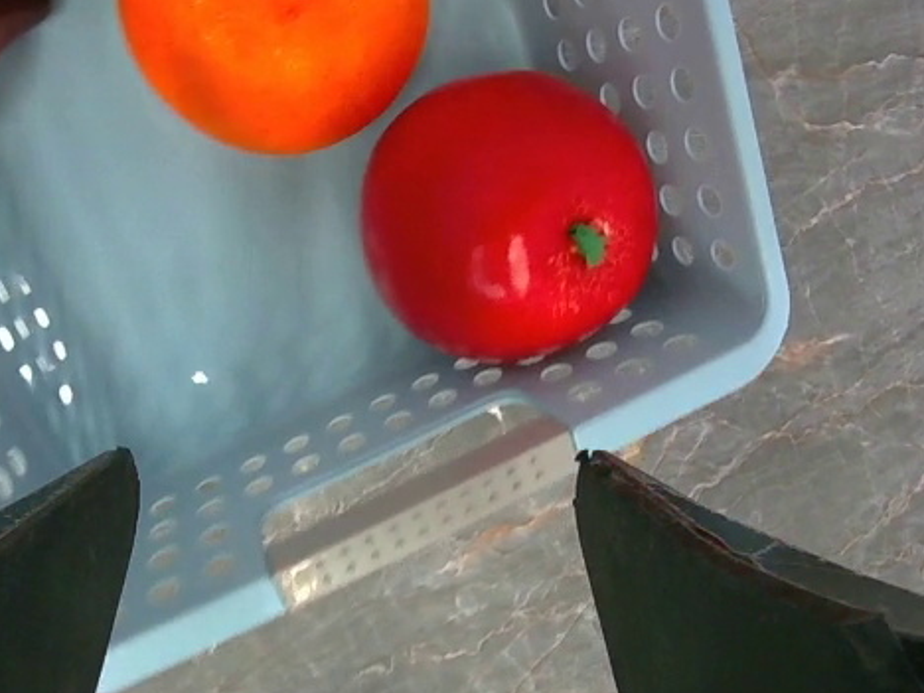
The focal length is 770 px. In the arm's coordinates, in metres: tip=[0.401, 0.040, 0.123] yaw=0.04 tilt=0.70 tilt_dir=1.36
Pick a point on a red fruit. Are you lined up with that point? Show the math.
Red fruit: at (510, 202)
Where the gripper would land if lowered vertically: (288, 357)
Error right in the picture ≈ 0.046 m
Error up in the picture ≈ 0.048 m
Picture right, in the arm's axes = (cos(yaw), sin(yaw)) = (cos(0.04), sin(0.04)) = (0.999, 0.040)
Picture up, in the arm's axes = (-sin(yaw), cos(yaw)) = (-0.040, 0.999)
Move = error right × picture right + error up × picture up = 0.046 × (0.999, 0.040) + 0.048 × (-0.040, 0.999) = (0.044, 0.050) m
Target = tip + move = (0.401, 0.040) + (0.044, 0.050) = (0.445, 0.090) m
Length of the move = √(0.044² + 0.050²) = 0.067 m
Lined up (within 0.02 m)? 0.067 ≥ 0.02, so no
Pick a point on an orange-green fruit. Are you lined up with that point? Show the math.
Orange-green fruit: at (273, 10)
Where the gripper would land if lowered vertically: (288, 357)
Error right in the picture ≈ -0.008 m
Error up in the picture ≈ 0.090 m
Picture right, in the arm's axes = (cos(yaw), sin(yaw)) = (cos(0.04), sin(0.04)) = (0.999, 0.040)
Picture up, in the arm's axes = (-sin(yaw), cos(yaw)) = (-0.040, 0.999)
Move = error right × picture right + error up × picture up = -0.008 × (0.999, 0.040) + 0.090 × (-0.040, 0.999) = (-0.012, 0.090) m
Target = tip + move = (0.401, 0.040) + (-0.012, 0.090) = (0.389, 0.130) m
Length of the move = √((-0.012)² + 0.090²) = 0.091 m
Lined up (within 0.02 m)? 0.091 ≥ 0.02, so no
